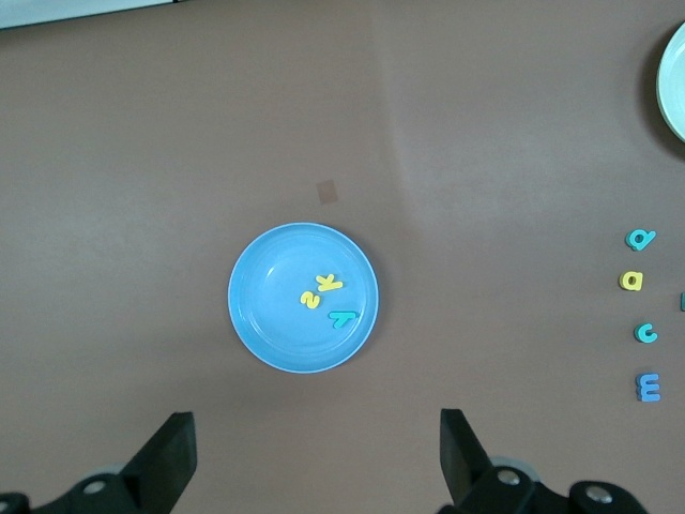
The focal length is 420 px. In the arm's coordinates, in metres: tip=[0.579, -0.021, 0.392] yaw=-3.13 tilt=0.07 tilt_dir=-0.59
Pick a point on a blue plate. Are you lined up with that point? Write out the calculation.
Blue plate: pixel (298, 332)
Going straight down, the gripper lands at: (355, 293)
Offset right in the picture ≈ -0.079 m
Offset up in the picture ≈ -0.052 m
Picture right, in the arm's axes = (cos(yaw), sin(yaw)) = (cos(-3.13), sin(-3.13)) = (-1.000, -0.012)
Picture up, in the arm's axes = (-sin(yaw), cos(yaw)) = (0.012, -1.000)
Move = offset right * picture right + offset up * picture up = -0.079 * (-1.000, -0.012) + (-0.052) * (0.012, -1.000) = (0.078, 0.053) m
Goal = tip + move = (0.579, -0.021) + (0.078, 0.053) = (0.657, 0.032) m
Length of the move = sqrt(0.078^2 + 0.053^2) = 0.094 m
Lined up (within 0.02 m)? 0.094 >= 0.02, so no
